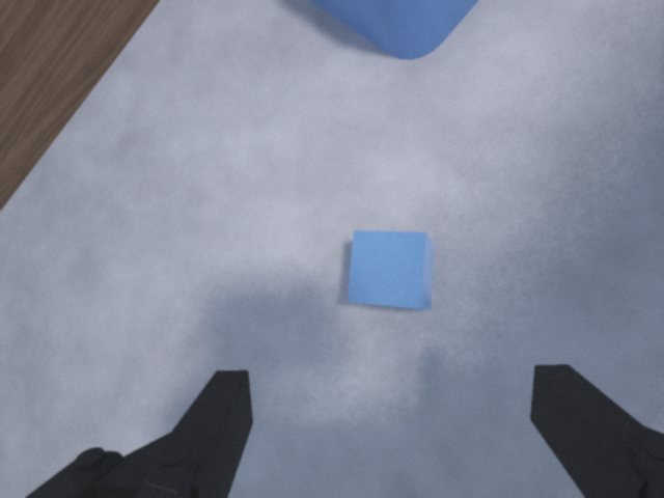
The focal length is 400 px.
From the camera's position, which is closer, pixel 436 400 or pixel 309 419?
pixel 436 400

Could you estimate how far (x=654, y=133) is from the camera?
0.656 feet

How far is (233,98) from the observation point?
11.67 inches

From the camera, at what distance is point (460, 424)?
0.21 m

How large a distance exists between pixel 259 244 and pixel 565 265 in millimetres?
180

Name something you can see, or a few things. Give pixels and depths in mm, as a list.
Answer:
- cube (391, 269): 199 mm

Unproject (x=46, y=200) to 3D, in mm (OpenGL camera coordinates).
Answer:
(-250, 42, -353)

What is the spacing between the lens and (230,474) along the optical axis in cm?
8.7

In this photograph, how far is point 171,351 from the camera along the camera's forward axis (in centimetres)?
28.3

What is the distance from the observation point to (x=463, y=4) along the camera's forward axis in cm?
23.3

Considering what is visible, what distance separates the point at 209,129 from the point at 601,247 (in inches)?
10.31

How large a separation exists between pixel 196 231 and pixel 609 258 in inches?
9.93

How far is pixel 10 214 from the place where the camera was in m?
0.37

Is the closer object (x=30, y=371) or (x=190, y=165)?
(x=190, y=165)

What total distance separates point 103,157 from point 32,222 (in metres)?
0.09

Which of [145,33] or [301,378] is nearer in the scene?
[301,378]

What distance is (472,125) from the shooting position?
0.761 ft

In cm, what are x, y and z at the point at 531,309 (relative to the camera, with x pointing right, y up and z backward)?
(10.3, -3.1, -20.8)
